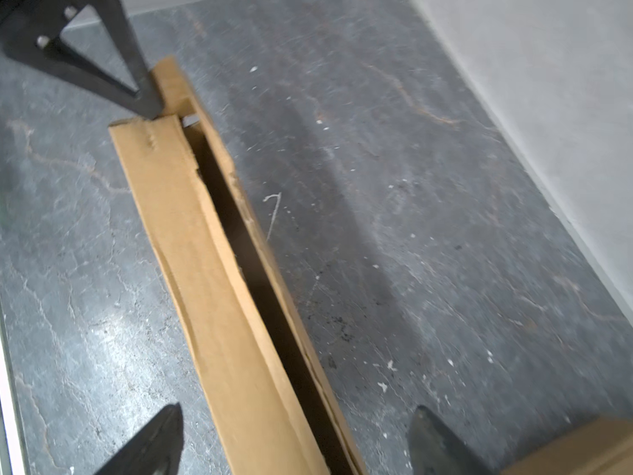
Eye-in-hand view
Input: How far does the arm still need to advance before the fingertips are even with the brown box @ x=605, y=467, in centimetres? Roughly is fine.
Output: About 10 centimetres.
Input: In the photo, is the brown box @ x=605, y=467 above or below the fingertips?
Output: Below.
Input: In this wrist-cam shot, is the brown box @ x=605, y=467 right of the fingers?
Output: Yep.
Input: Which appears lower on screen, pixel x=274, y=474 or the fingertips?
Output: Pixel x=274, y=474.
